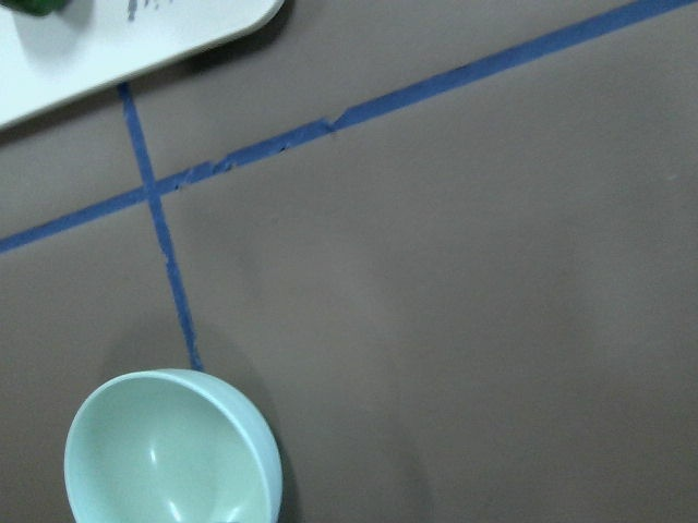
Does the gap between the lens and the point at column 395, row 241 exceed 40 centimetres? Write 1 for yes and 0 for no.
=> 0
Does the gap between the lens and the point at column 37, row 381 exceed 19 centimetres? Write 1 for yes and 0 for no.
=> 1
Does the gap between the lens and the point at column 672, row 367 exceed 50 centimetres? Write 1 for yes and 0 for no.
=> 0
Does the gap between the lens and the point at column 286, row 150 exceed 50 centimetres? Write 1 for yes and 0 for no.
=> 0
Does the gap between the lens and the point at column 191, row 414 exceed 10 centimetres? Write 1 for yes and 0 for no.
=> 1
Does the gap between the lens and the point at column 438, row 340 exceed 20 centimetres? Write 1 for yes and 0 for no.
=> 1
